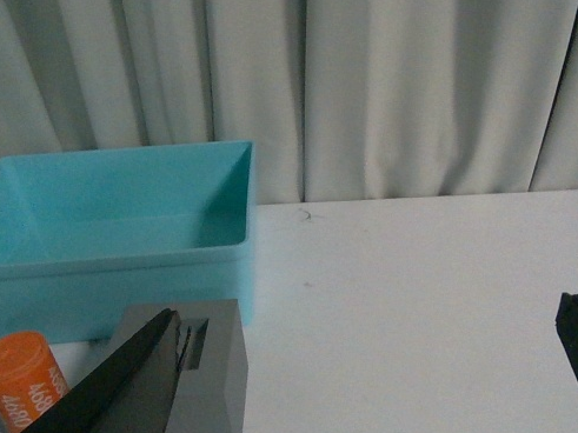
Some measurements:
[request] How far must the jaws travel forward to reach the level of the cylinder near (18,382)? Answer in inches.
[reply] 5.4
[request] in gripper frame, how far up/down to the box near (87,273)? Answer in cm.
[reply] 17.5 down
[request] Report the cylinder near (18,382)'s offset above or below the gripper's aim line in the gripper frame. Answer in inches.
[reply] 7.5 down
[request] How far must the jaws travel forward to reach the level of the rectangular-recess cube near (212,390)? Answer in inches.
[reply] 4.8
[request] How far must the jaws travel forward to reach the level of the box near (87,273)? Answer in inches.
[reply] 9.3
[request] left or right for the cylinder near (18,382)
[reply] left
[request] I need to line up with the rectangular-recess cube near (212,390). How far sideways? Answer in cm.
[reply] 7.2 left
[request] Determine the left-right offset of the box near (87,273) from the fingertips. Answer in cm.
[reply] 19.8 left
